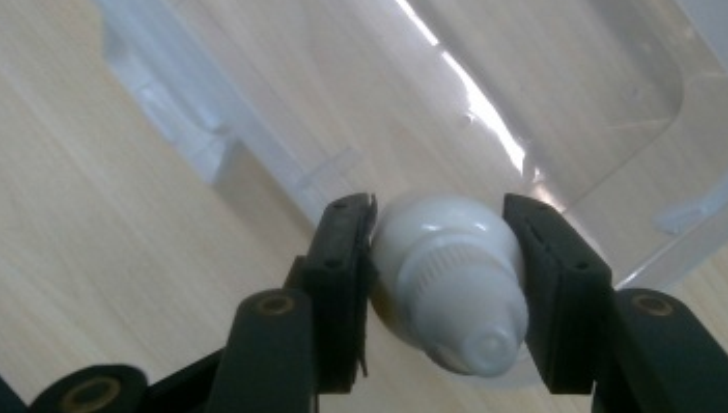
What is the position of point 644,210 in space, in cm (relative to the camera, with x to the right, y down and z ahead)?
(15.5, 0.2, 23.9)

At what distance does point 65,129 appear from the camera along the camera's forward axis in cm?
24.8

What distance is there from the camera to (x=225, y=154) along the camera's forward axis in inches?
6.83

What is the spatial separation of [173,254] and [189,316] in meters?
0.036

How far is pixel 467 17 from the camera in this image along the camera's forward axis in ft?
0.760

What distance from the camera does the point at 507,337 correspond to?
0.065m

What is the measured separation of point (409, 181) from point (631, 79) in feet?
0.431

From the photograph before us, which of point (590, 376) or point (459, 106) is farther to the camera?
point (459, 106)

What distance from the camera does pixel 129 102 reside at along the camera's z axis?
245 mm

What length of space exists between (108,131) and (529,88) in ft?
0.739

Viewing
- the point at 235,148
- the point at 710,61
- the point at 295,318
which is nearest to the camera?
the point at 295,318

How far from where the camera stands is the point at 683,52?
0.228 meters

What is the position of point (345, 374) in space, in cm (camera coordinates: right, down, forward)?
(-0.3, 2.9, 7.8)

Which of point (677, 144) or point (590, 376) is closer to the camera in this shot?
point (590, 376)

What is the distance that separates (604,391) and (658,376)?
0.063 feet

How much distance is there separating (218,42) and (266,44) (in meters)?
0.025

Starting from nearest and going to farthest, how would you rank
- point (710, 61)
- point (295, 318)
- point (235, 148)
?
point (295, 318)
point (235, 148)
point (710, 61)

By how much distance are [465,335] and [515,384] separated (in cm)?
21.7

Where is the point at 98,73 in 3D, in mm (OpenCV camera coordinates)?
(-139, -70, 244)

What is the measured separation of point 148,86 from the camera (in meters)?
0.188

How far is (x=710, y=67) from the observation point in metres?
0.229

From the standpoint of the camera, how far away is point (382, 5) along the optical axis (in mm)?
233

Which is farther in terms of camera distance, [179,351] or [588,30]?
[179,351]
